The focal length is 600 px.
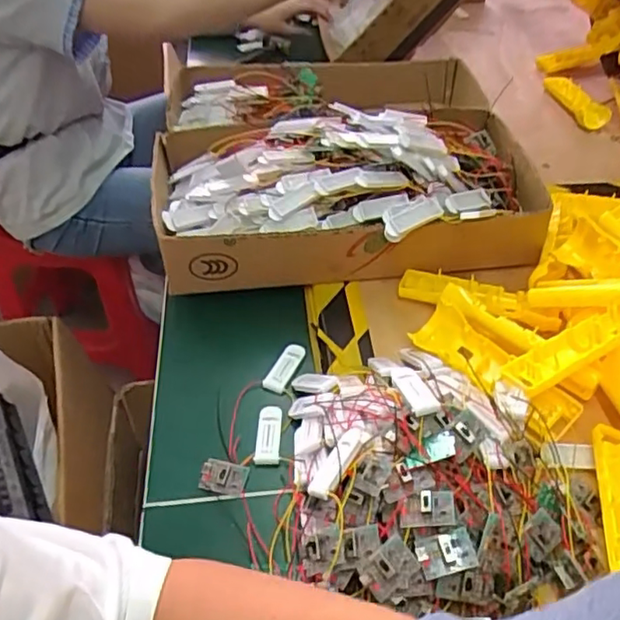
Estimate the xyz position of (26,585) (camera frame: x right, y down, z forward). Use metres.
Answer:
(-0.132, 0.128, 0.276)

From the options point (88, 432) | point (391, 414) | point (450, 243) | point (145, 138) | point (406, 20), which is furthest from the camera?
point (145, 138)

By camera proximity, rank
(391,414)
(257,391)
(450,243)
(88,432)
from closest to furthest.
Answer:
(391,414)
(257,391)
(450,243)
(88,432)

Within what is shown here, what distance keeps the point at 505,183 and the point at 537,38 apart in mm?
644

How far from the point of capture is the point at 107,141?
115.1 centimetres

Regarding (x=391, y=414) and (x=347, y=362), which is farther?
(x=347, y=362)

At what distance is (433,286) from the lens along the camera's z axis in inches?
24.04

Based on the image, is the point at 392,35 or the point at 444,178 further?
the point at 392,35

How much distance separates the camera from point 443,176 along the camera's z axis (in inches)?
24.39

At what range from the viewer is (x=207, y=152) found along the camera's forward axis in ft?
2.338

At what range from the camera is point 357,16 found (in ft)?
3.985

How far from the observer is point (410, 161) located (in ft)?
2.055

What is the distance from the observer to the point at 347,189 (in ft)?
1.987

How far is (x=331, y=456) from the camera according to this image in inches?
17.59

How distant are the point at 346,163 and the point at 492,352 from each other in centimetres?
25.1

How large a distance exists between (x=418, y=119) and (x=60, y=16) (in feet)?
1.675

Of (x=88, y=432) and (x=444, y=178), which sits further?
(x=88, y=432)

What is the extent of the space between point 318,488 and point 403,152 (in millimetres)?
363

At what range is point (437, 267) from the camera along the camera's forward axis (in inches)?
25.40

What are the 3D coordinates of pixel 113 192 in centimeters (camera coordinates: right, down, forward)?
(-36.3, -21.6, 115.3)

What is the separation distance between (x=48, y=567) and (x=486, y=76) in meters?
1.121

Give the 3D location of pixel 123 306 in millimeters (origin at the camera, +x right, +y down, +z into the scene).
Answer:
(-418, -4, 1375)

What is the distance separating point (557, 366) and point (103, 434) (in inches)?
32.08
